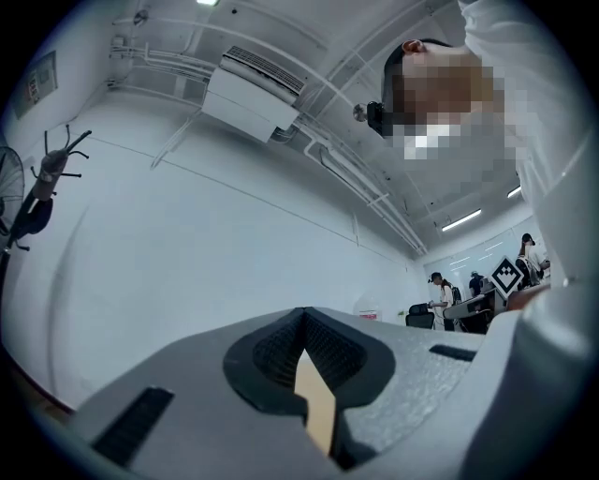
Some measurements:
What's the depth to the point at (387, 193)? approximately 1.99 m
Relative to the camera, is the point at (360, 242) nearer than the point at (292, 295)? no
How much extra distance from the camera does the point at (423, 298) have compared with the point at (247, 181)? approximately 2.20 m
